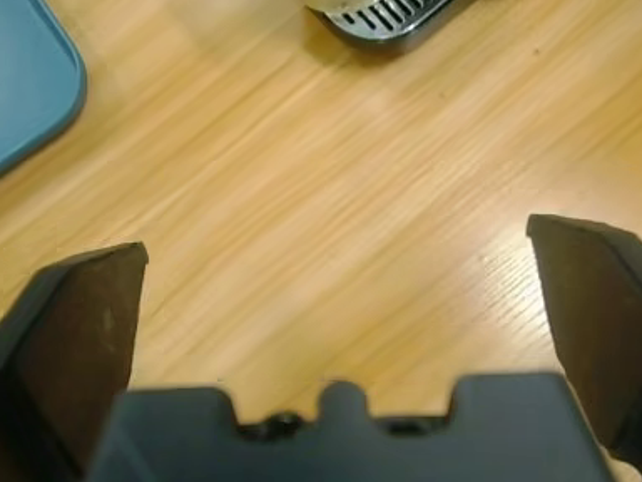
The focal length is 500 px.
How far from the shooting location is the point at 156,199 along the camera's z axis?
27.0cm

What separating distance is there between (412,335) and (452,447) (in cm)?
20.1

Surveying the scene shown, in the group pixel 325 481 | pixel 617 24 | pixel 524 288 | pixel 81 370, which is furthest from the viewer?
pixel 617 24

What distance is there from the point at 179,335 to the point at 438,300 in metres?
0.134

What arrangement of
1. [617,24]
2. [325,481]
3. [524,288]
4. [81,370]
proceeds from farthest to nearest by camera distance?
[617,24]
[524,288]
[81,370]
[325,481]

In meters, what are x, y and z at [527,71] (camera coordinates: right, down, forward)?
(0.111, -0.090, 0.270)

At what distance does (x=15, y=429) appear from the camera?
0.249 ft

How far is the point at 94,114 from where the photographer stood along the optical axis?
28.3 cm

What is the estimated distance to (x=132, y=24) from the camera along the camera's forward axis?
29.2cm

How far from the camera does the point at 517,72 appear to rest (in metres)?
0.270

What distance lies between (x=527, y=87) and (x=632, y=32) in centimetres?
6.5

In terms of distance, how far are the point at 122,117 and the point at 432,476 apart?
0.912 feet

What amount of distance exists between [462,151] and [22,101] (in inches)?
9.52

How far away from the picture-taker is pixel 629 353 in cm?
7.9

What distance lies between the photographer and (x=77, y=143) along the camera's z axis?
0.917 feet

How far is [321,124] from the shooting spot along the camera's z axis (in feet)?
0.893

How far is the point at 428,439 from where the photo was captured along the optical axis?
0.164 feet

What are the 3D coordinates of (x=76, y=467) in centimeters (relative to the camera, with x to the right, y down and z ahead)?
(-4.2, 3.9, 8.4)

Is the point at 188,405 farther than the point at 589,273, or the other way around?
the point at 589,273

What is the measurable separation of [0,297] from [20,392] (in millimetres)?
226

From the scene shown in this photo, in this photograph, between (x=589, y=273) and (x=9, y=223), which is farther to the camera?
(x=9, y=223)

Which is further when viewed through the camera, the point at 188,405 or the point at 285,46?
the point at 285,46

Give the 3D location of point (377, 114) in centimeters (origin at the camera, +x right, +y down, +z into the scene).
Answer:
(3.0, -6.7, 27.1)
